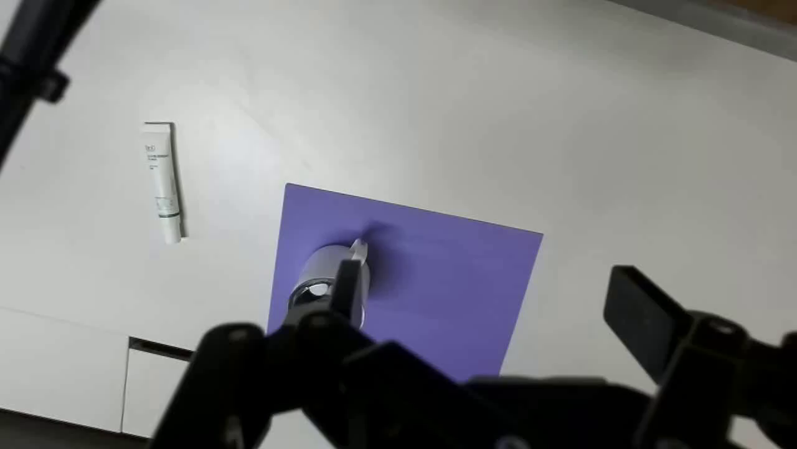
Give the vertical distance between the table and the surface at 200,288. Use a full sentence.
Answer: Relative to the table, the height of the surface at 200,288 is 0.0 centimetres.
